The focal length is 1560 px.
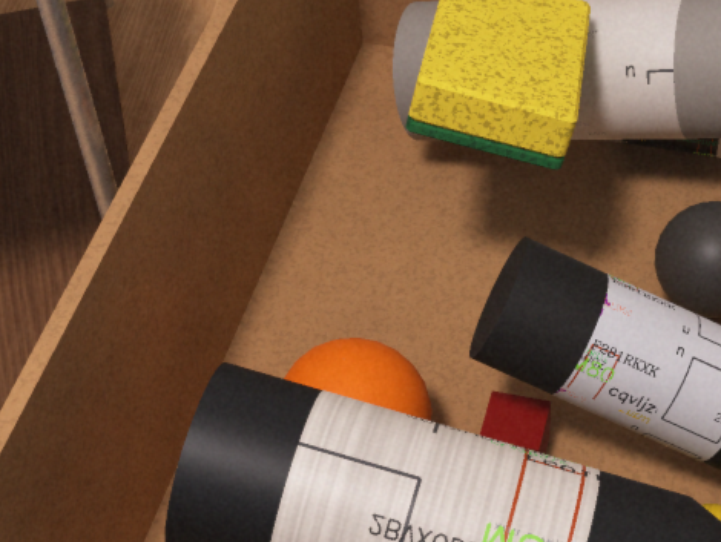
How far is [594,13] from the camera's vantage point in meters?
0.801

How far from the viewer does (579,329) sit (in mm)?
674

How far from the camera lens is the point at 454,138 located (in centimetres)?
70.9

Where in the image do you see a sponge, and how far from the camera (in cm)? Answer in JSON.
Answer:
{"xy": [502, 69], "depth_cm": 71.3}

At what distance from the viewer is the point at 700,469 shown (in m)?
0.753

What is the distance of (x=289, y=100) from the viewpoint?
2.793ft

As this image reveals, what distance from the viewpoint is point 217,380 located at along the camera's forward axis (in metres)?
0.586

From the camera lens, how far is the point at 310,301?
2.758 ft
